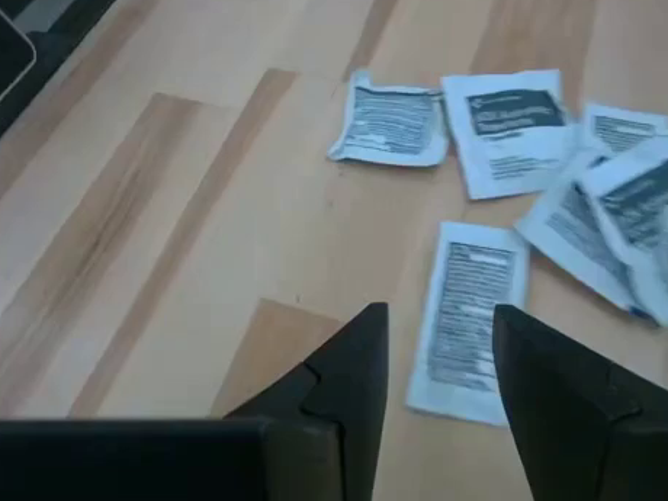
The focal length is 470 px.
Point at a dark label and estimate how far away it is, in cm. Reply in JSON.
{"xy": [507, 111], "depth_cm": 18.6}
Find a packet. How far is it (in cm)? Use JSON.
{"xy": [394, 132], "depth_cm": 18.5}
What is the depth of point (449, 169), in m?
0.177
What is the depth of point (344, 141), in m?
0.184
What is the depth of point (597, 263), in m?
0.153
